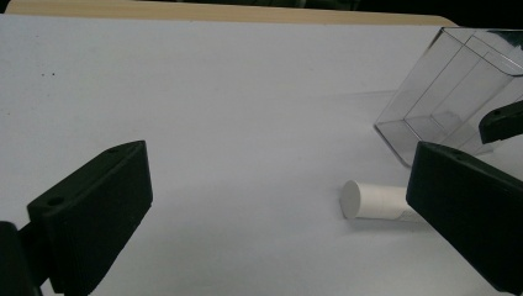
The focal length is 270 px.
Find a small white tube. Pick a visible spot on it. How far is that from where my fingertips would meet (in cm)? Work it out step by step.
Where the fingertips would meet: pixel (285, 163), depth ≈ 11.2 cm
Small white tube: pixel (375, 201), depth ≈ 18.0 cm
Ahead = object depth - fingertip depth = 18.0 - 11.2 = 6.8 cm
Right of the fingertips ≈ 6.7 cm
Down from the fingertips ≈ 3.0 cm
Straight-line distance = √(ahead² + right² + down²) = √(6.8² + 6.7² + 3.0²) = 10.0 cm
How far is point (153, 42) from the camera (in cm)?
28.9
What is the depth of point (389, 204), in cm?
18.2
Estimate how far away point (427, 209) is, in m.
0.084
